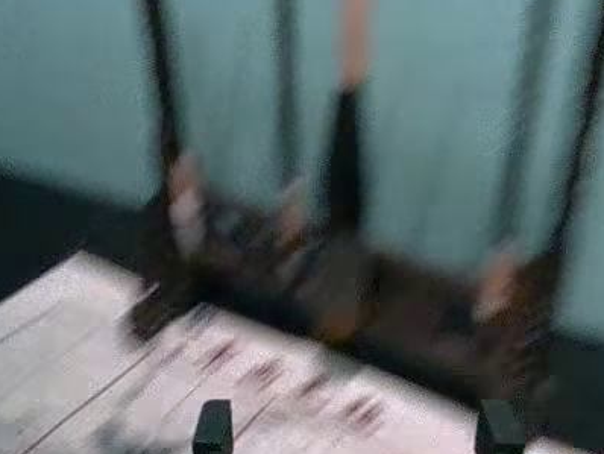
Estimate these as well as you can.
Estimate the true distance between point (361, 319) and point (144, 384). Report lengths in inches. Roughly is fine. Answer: My estimate is 6 in.
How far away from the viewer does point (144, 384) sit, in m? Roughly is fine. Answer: I'd say 0.38 m.
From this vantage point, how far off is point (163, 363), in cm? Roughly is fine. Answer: I'd say 40 cm.
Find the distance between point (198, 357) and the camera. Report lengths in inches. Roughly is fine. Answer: It's roughly 16 in from the lens.
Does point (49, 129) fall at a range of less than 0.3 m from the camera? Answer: no
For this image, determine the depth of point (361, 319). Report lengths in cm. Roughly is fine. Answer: That's 33 cm.
